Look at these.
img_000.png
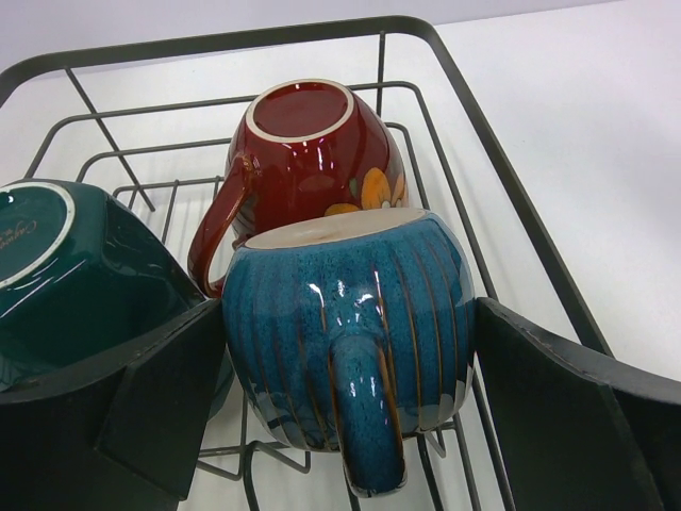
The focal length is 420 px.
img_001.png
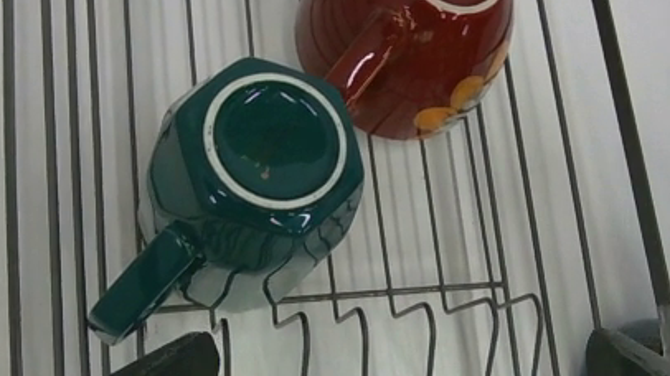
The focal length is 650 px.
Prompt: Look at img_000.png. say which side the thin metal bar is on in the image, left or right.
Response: Left.

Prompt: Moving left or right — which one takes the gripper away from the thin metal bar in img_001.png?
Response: Right.

